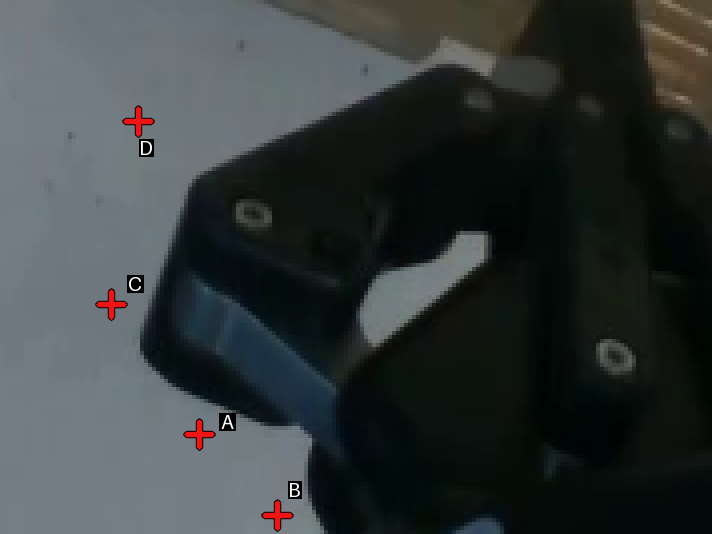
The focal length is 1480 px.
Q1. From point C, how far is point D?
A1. 8.7 centimeters.

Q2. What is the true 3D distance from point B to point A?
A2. 5.9 centimeters.

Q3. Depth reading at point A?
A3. 63.7 centimeters.

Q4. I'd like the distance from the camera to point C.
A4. 59.6 centimeters.

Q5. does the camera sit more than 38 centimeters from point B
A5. Yes.

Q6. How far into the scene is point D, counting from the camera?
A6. 54.5 centimeters.

